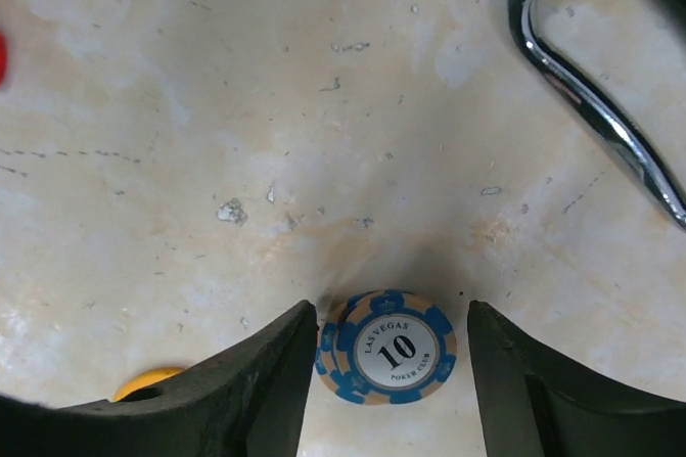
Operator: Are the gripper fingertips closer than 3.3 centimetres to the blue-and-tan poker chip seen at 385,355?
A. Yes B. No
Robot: A
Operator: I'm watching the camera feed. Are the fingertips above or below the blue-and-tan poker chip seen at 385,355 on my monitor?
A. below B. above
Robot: B
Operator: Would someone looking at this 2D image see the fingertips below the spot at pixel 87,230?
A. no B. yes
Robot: B
